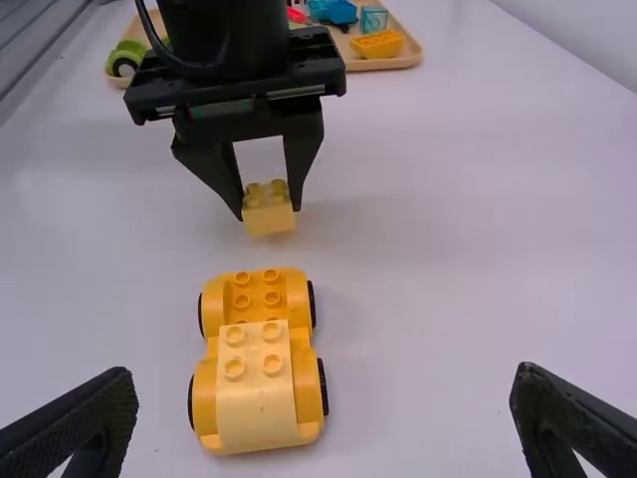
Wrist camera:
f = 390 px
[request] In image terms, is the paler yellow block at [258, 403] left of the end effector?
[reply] Yes.
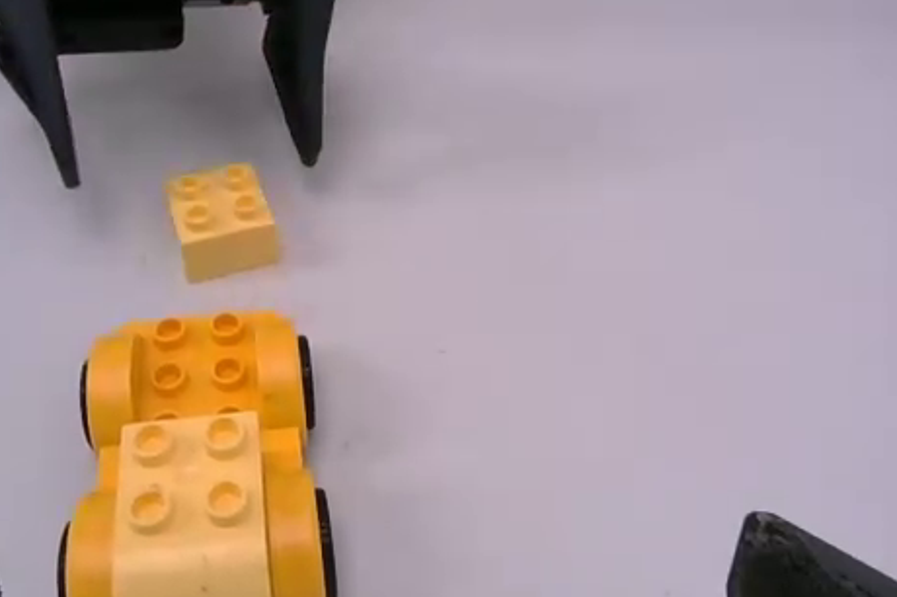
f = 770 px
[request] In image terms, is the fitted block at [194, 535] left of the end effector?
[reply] Yes.
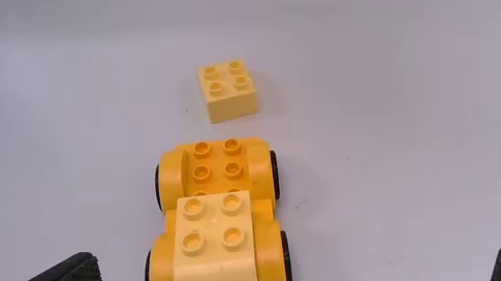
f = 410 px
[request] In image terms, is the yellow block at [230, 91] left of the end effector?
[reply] Yes.
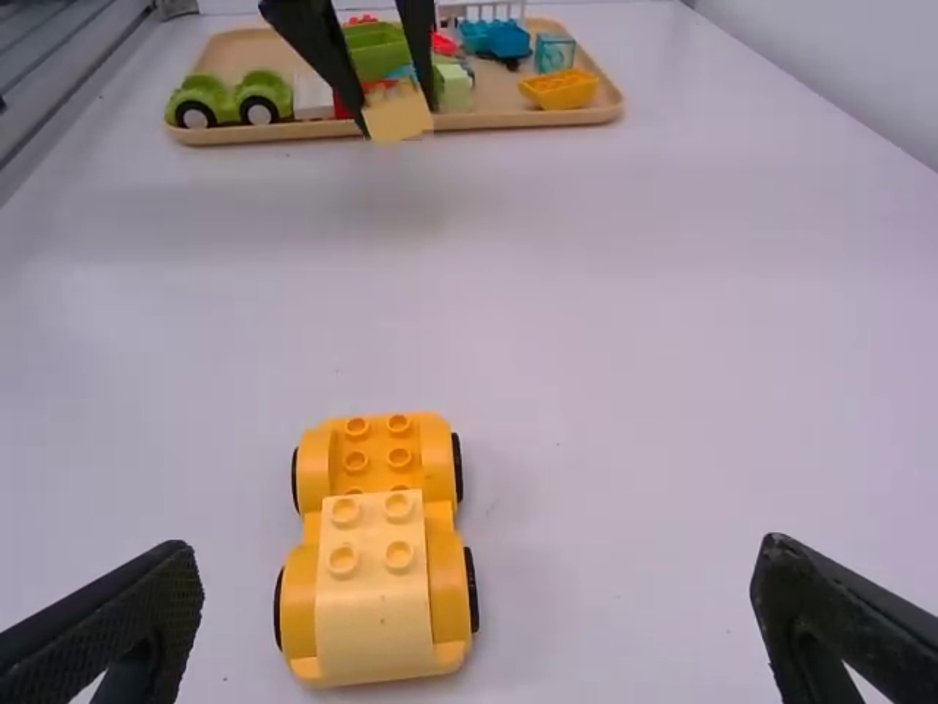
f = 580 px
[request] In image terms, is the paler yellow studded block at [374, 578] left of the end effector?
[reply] Yes.
